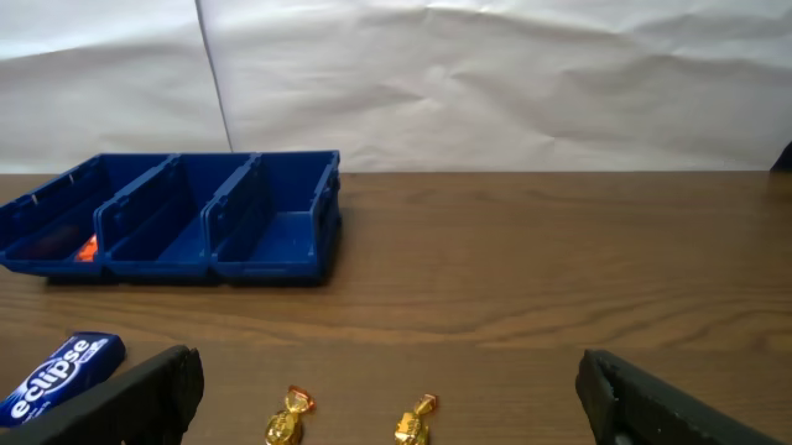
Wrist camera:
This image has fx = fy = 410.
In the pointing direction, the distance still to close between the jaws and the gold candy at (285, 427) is 0.09 m.
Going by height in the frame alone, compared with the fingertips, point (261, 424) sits lower.
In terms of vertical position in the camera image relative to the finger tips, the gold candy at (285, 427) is further down.
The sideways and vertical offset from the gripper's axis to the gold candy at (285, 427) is 0.07 m to the left and 0.16 m down.
